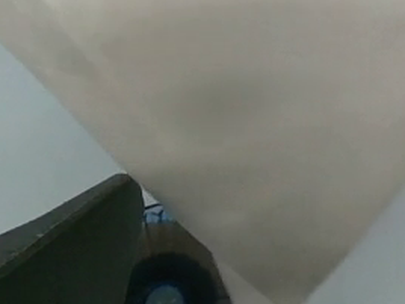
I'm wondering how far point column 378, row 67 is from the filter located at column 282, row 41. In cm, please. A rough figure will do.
2 cm
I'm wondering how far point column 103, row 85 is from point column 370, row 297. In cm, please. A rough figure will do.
47 cm
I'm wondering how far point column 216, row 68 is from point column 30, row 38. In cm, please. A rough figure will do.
4 cm
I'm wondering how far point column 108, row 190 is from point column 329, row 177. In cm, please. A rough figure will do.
5 cm
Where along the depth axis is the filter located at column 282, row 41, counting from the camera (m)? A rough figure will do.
0.10 m
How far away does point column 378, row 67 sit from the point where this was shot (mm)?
100 mm
